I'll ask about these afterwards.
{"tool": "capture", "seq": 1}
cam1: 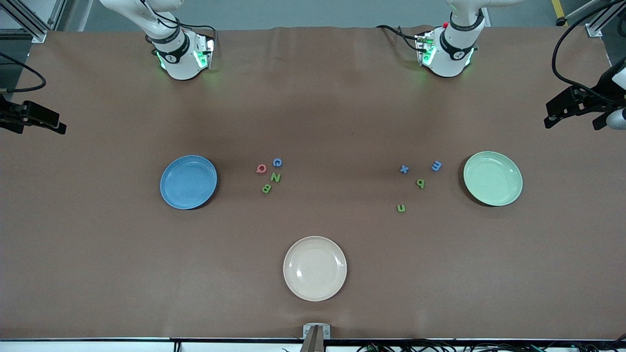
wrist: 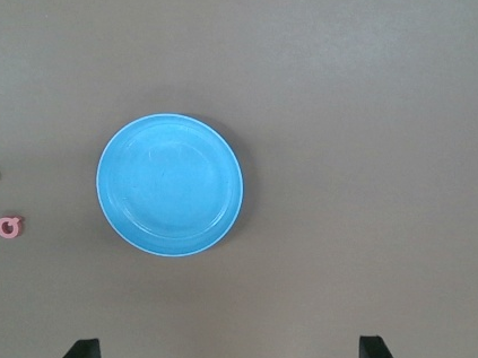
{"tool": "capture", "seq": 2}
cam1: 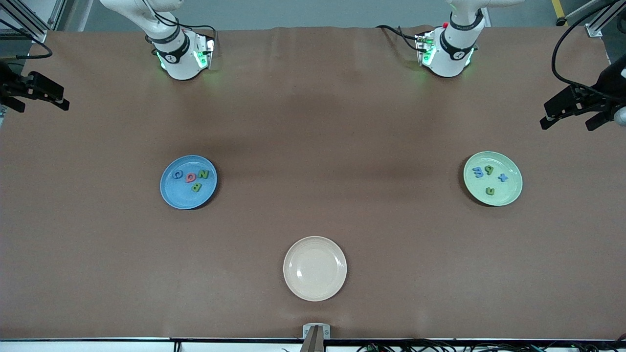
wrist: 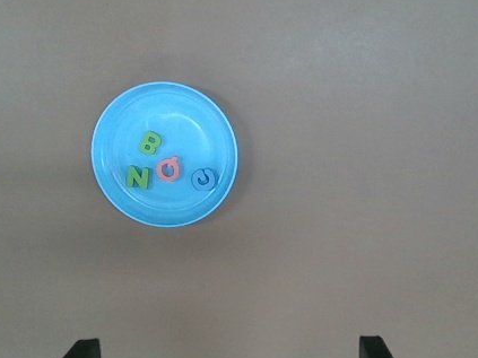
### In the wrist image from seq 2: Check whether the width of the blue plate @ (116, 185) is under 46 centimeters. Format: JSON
{"value": true}

